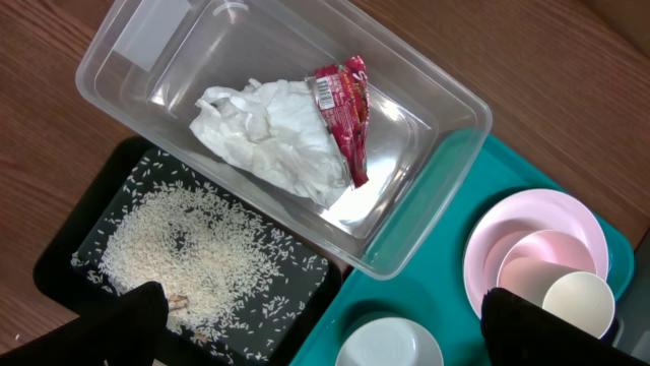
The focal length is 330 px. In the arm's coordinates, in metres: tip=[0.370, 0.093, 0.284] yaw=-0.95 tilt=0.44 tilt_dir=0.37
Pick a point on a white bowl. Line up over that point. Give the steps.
White bowl: at (391, 342)
Going straight down, the gripper lands at: (296, 204)
Error right in the image ≈ 0.115 m
Error up in the image ≈ -0.166 m
Image right, in the arm's axes = (cos(yaw), sin(yaw)) = (cos(-0.95), sin(-0.95)) = (0.582, -0.813)
Image up, in the arm's axes = (-sin(yaw), cos(yaw)) = (0.813, 0.582)
Move = error right × image right + error up × image up = 0.115 × (0.582, -0.813) + (-0.166) × (0.813, 0.582) = (-0.068, -0.190) m
Goal = tip + move = (0.370, 0.093) + (-0.068, -0.190) = (0.302, -0.097) m
Length of the move = √((-0.068)² + (-0.190)²) = 0.202 m
Already lined up (within 0.02 m)? 0.202 ≥ 0.02, so no
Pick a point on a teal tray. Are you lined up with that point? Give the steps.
Teal tray: at (423, 295)
Going straight down, the gripper lands at: (296, 204)
Error right in the image ≈ 0.154 m
Error up in the image ≈ -0.111 m
Image right, in the arm's axes = (cos(yaw), sin(yaw)) = (cos(-0.95), sin(-0.95)) = (0.582, -0.813)
Image up, in the arm's axes = (-sin(yaw), cos(yaw)) = (0.813, 0.582)
Move = error right × image right + error up × image up = 0.154 × (0.582, -0.813) + (-0.111) × (0.813, 0.582) = (-0.001, -0.190) m
Goal = tip + move = (0.370, 0.093) + (-0.001, -0.190) = (0.369, -0.097) m
Length of the move = √((-0.001)² + (-0.190)²) = 0.190 m
Lined up (within 0.02 m)? 0.190 ≥ 0.02, so no
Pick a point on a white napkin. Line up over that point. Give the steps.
White napkin: at (258, 125)
Going straight down, the gripper lands at: (296, 204)
Error right in the image ≈ -0.041 m
Error up in the image ≈ 0.085 m
Image right, in the arm's axes = (cos(yaw), sin(yaw)) = (cos(-0.95), sin(-0.95)) = (0.582, -0.813)
Image up, in the arm's axes = (-sin(yaw), cos(yaw)) = (0.813, 0.582)
Move = error right × image right + error up × image up = -0.041 × (0.582, -0.813) + 0.085 × (0.813, 0.582) = (0.045, 0.083) m
Goal = tip + move = (0.370, 0.093) + (0.045, 0.083) = (0.415, 0.176) m
Length of the move = √(0.045² + 0.083²) = 0.094 m
Already lined up (within 0.02 m)? 0.094 ≥ 0.02, so no
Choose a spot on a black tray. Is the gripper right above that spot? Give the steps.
Black tray: at (62, 281)
Going straight down, the gripper lands at: (296, 204)
Error right in the image ≈ -0.254 m
Error up in the image ≈ -0.084 m
Image right, in the arm's axes = (cos(yaw), sin(yaw)) = (cos(-0.95), sin(-0.95)) = (0.582, -0.813)
Image up, in the arm's axes = (-sin(yaw), cos(yaw)) = (0.813, 0.582)
Move = error right × image right + error up × image up = -0.254 × (0.582, -0.813) + (-0.084) × (0.813, 0.582) = (-0.216, 0.158) m
Goal = tip + move = (0.370, 0.093) + (-0.216, 0.158) = (0.154, 0.251) m
Length of the move = √((-0.216)² + 0.158²) = 0.268 m
Lined up (within 0.02 m)? 0.268 ≥ 0.02, so no
